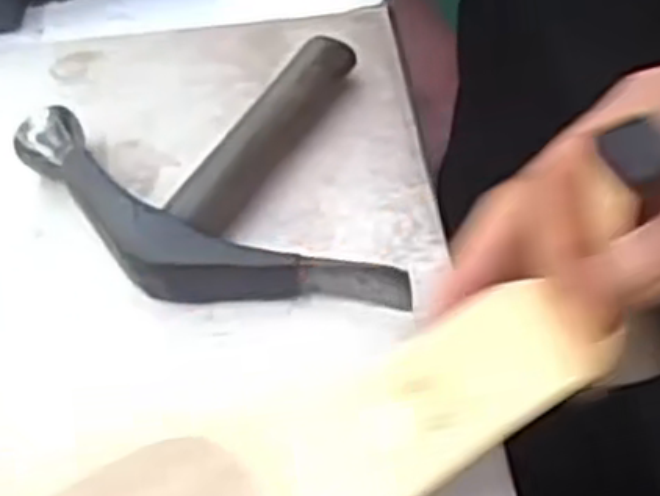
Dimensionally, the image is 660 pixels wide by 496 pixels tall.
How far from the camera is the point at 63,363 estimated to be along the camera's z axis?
1.314 feet

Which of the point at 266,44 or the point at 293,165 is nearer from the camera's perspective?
the point at 293,165

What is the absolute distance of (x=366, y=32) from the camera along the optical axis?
485 millimetres

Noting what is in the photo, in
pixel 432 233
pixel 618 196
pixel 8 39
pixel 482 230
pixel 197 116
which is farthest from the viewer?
pixel 8 39

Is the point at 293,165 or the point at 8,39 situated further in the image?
the point at 8,39

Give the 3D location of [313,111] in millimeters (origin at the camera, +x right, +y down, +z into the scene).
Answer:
(-7, -56, 448)

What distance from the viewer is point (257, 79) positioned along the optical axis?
479 millimetres

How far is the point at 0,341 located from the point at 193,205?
0.292ft

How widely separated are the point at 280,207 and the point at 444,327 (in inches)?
4.41

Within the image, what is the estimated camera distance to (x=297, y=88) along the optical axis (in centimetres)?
44.1

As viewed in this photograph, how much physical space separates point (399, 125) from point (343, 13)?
7.7 cm

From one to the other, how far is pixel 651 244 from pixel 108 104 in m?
0.274

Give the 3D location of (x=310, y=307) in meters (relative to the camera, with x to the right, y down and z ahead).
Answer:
(-0.007, 0.022, 0.401)

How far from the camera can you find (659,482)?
1.667ft

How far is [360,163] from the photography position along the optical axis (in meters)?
0.439

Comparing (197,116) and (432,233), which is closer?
(432,233)

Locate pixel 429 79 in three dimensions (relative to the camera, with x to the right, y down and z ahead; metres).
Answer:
(0.100, -0.170, 1.089)

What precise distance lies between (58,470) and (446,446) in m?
0.134

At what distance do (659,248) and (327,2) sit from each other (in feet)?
0.897

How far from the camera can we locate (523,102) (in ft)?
2.812

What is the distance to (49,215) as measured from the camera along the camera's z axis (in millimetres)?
455

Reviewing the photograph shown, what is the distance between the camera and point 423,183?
16.95 inches

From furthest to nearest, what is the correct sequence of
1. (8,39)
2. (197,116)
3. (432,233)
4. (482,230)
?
(8,39) → (197,116) → (432,233) → (482,230)
